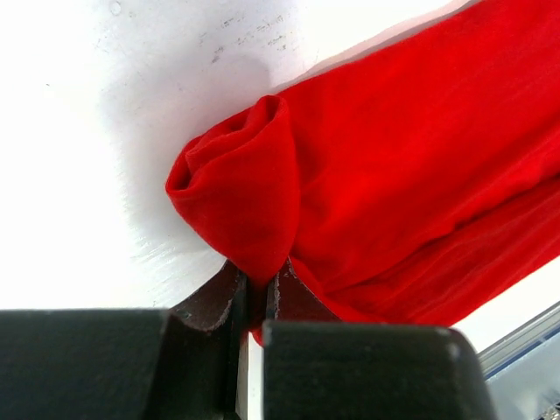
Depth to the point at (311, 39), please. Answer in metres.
around 0.119 m
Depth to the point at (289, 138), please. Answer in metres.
around 0.119 m
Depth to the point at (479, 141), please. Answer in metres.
around 0.170 m
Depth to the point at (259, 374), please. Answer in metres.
around 0.055 m
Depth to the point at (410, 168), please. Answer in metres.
around 0.161 m
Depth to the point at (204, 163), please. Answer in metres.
around 0.113 m
